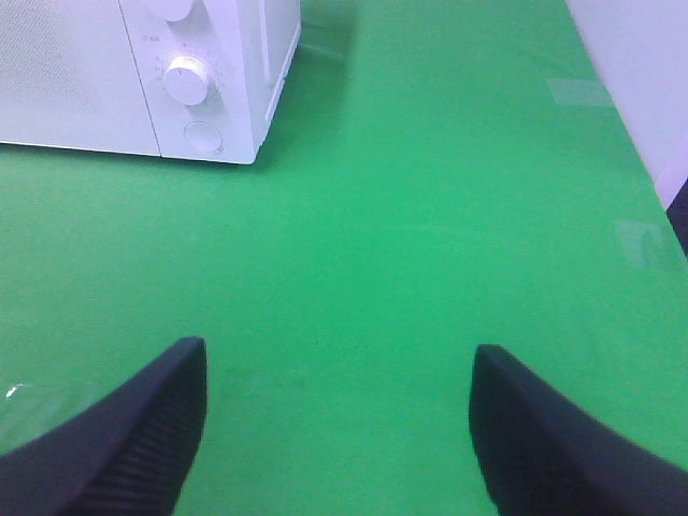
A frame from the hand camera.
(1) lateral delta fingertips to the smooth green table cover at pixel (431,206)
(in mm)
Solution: Right 91 millimeters.
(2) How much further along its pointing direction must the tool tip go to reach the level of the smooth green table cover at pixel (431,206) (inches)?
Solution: 15.2 inches.
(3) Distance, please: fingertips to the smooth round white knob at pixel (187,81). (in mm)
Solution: 381 millimeters.
